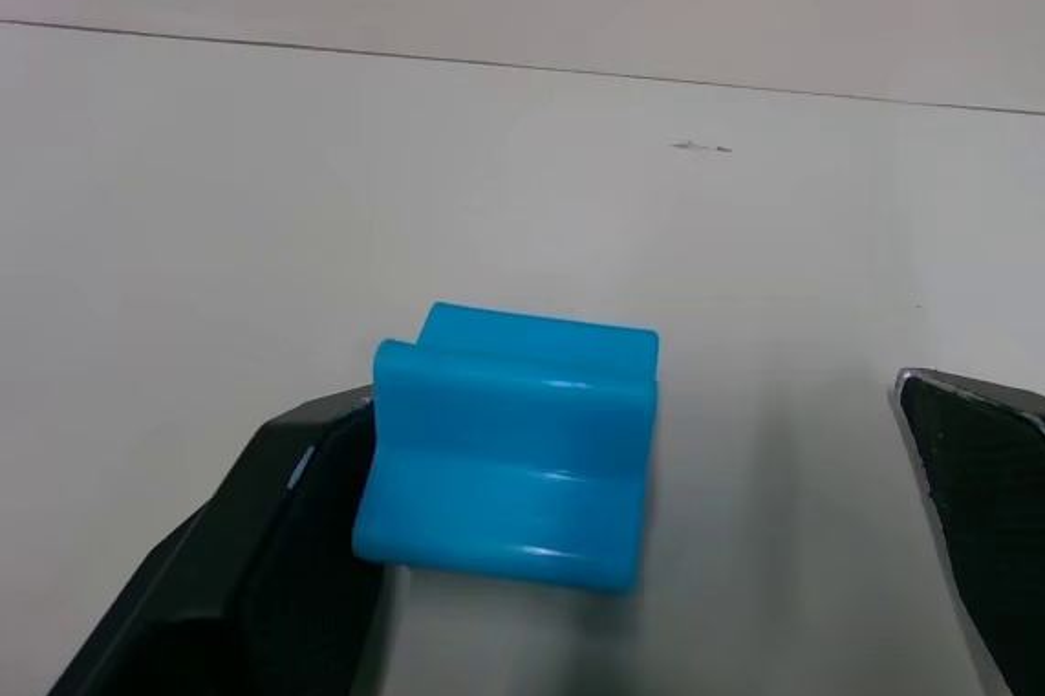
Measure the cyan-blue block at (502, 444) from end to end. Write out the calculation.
Actual span ≈ 3.0 cm
Edges: (376, 428), (650, 464)
Span in pixels = √((650 - 376)² + (464 - 428)²) = 276 px
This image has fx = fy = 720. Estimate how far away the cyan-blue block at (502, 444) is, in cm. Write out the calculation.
Distance = focal length · actual span / span in pixels = 720 · 3.0 / 276 = 7.8 cm
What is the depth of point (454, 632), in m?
0.09
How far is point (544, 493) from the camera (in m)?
0.08
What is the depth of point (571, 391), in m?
0.07
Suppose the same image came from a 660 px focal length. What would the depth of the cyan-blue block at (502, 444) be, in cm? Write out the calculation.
Distance = focal length · actual span / span in pixels = 660 · 3.0 / 276 = 7.2 cm
